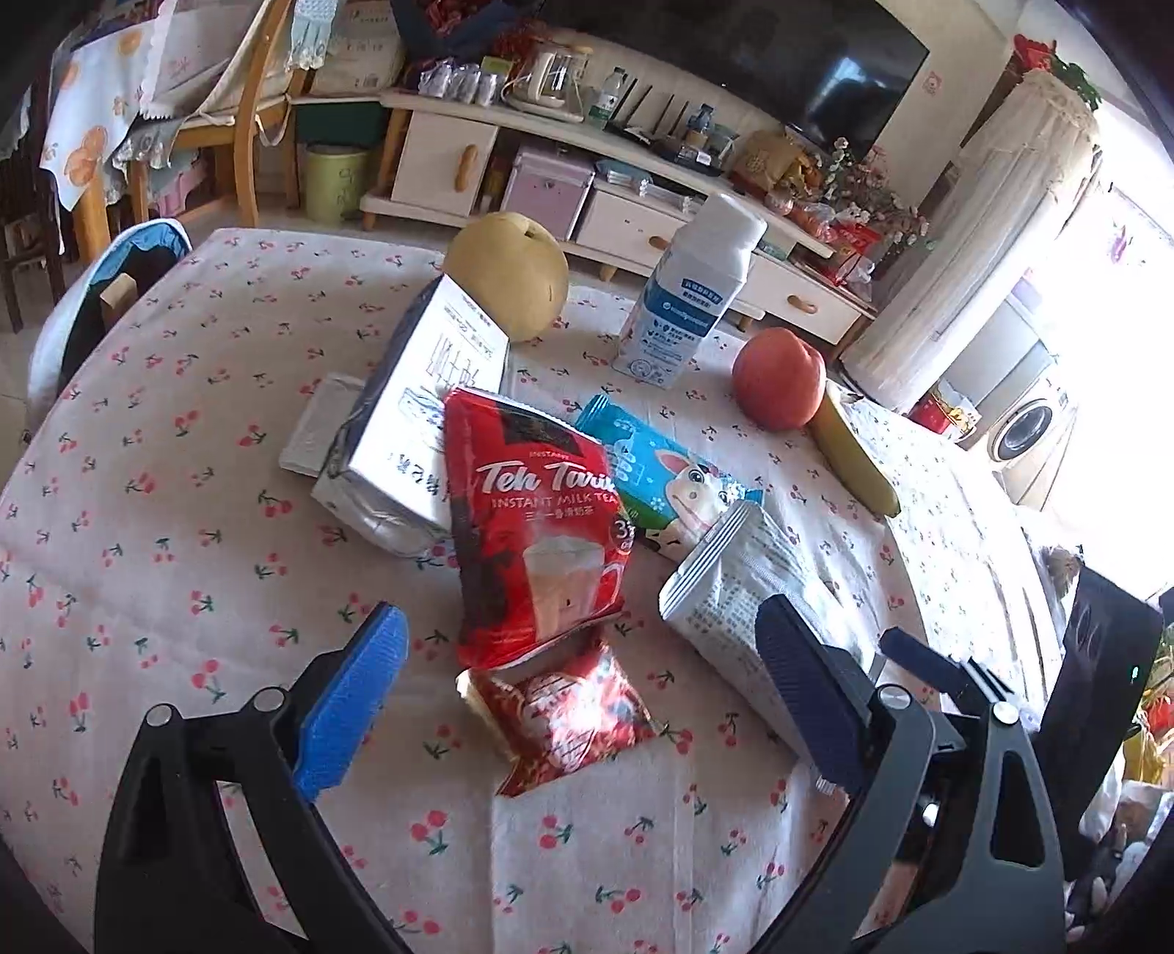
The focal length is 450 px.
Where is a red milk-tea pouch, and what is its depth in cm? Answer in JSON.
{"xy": [540, 521], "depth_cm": 16.1}
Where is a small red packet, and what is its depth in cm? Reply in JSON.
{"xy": [572, 710], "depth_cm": 13.5}
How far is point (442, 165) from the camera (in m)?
0.95
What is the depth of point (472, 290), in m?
0.23
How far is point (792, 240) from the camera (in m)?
1.20
